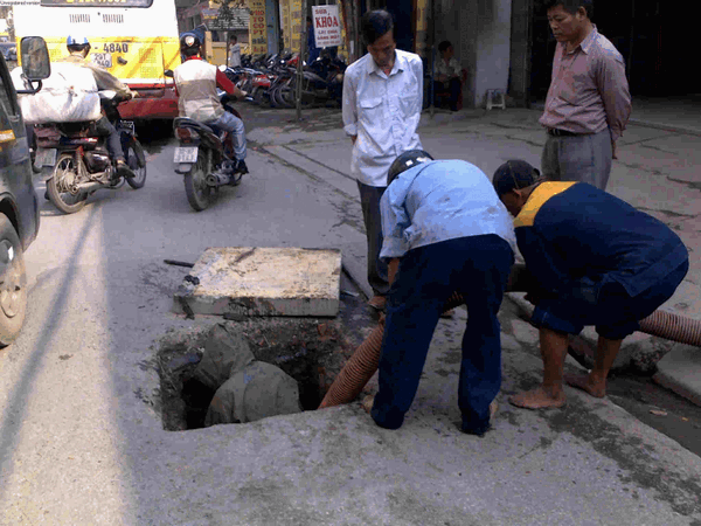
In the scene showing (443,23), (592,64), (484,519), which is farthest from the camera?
(443,23)

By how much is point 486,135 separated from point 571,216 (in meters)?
7.66

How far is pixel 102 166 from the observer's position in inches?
272

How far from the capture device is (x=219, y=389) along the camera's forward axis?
3371 mm

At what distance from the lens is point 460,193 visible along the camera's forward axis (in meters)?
2.69

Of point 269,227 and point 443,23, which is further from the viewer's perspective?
point 443,23

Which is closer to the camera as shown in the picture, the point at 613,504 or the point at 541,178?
the point at 613,504

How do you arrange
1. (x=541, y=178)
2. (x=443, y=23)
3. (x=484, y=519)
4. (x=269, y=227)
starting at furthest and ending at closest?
(x=443, y=23) → (x=269, y=227) → (x=541, y=178) → (x=484, y=519)

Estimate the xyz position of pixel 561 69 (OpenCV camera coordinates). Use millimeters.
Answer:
(1280, -1174, 4012)

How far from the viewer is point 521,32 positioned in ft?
38.6

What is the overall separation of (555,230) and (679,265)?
583 millimetres

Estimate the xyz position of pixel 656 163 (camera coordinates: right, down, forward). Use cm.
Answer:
(363, -119, 786)

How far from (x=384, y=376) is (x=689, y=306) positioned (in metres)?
2.36

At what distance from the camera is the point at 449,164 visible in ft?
9.25

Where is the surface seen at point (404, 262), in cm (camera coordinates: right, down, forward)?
(23, 0, 277)

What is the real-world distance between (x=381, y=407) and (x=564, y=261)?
41.9 inches

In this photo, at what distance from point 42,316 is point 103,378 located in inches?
40.6

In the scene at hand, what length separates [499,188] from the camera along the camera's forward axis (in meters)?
3.06

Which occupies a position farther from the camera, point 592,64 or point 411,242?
point 592,64

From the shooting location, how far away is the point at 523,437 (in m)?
2.94

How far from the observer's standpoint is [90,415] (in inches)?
121

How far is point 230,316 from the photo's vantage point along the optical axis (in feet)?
13.7

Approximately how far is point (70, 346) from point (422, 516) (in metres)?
2.33
